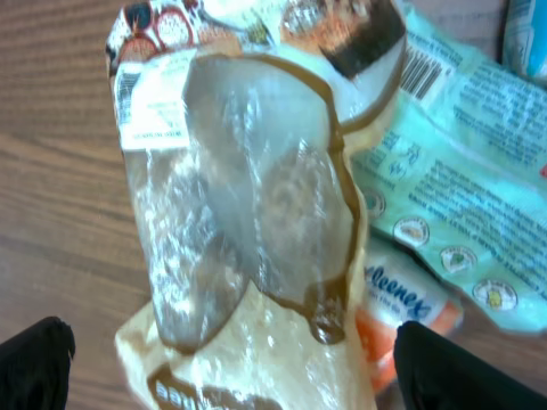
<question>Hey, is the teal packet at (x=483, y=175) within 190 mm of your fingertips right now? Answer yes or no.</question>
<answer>yes</answer>
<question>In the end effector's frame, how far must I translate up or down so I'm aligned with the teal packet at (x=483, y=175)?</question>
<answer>up 27 mm</answer>
